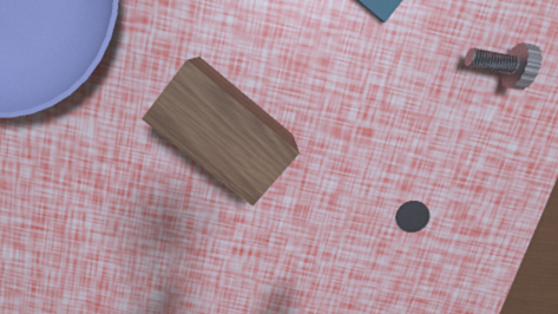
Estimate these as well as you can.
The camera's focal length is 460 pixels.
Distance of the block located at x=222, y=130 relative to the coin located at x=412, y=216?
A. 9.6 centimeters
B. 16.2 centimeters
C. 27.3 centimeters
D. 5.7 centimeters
B. 16.2 centimeters
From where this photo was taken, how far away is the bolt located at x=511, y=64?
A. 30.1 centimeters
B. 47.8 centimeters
A. 30.1 centimeters
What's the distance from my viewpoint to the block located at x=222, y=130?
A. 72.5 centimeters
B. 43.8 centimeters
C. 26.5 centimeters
C. 26.5 centimeters
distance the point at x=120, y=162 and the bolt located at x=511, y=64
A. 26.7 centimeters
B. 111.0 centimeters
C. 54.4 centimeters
A. 26.7 centimeters
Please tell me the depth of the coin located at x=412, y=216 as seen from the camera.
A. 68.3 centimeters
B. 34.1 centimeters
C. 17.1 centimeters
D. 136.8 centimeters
B. 34.1 centimeters
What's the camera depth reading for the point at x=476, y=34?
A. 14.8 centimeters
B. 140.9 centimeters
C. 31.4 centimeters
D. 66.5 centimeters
C. 31.4 centimeters
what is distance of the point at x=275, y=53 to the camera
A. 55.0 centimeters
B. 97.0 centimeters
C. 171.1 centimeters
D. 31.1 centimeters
D. 31.1 centimeters
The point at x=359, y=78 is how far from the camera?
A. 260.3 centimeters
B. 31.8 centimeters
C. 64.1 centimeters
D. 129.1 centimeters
B. 31.8 centimeters
